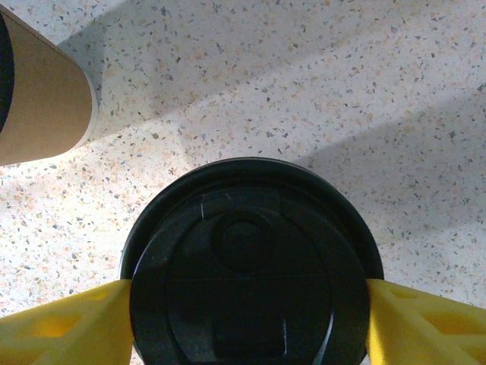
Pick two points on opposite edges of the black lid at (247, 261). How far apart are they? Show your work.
Physical size ~ 8.3 cm
Edge pixels: (122, 262), (380, 261)
Apparent size = sqrt((380 - 122)**2 + (262 - 261)**2) = 258 px
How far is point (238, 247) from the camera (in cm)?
8.6
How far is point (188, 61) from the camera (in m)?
0.180
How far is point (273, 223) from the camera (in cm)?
8.5
